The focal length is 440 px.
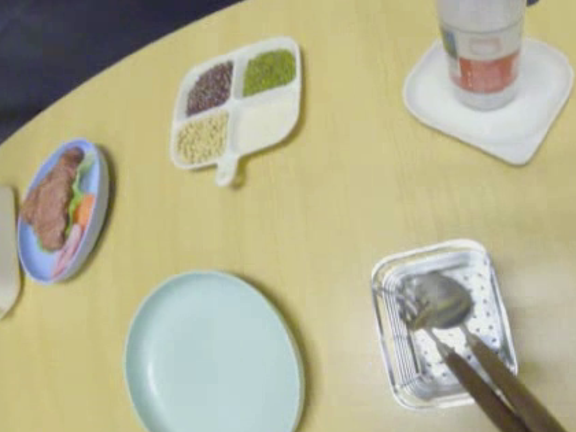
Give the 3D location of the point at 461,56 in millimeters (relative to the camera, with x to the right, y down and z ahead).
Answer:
(114, -136, 283)

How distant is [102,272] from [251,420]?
0.926 feet

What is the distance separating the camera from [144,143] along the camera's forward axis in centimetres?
55.5

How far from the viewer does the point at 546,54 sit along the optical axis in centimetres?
33.6

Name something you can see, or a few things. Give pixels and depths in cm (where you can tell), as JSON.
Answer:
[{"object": "water bottle", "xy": [480, 3]}, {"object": "wire cutlery holder", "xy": [447, 383]}, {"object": "pale green plate", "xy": [214, 369], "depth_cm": 38.4}, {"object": "white coaster", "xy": [491, 103], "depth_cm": 33.2}]

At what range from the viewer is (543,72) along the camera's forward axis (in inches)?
13.10

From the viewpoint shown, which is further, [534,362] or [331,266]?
[331,266]

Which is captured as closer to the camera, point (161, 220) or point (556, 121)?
point (556, 121)

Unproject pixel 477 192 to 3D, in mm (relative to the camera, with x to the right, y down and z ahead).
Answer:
(152, -24, 335)

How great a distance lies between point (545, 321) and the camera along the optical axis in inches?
10.74

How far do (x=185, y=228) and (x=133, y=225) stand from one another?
8.9 cm

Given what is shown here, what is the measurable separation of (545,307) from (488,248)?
6.9 centimetres

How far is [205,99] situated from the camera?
19.92 inches

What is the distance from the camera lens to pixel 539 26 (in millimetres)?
362

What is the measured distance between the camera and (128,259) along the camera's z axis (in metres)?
0.493

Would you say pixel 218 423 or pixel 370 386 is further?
pixel 218 423

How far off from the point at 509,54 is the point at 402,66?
6.25 inches

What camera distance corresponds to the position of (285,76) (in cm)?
46.3
